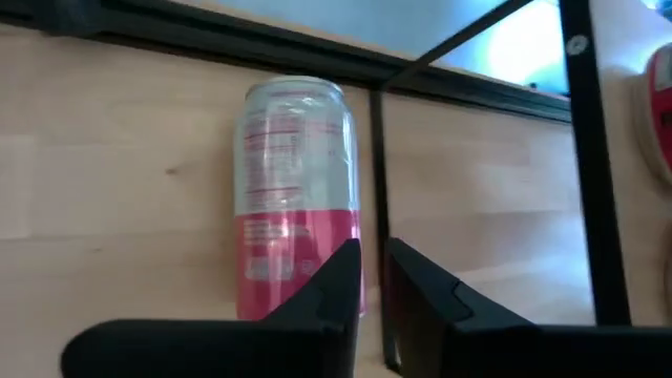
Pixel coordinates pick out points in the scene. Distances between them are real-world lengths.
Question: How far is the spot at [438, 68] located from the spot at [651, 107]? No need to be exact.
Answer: Around 17 centimetres

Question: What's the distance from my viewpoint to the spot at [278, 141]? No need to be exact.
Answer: Around 15 centimetres

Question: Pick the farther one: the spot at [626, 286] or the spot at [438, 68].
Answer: The spot at [438, 68]

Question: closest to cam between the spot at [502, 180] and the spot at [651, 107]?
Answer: The spot at [651, 107]

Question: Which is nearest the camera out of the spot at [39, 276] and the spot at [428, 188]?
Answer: The spot at [39, 276]

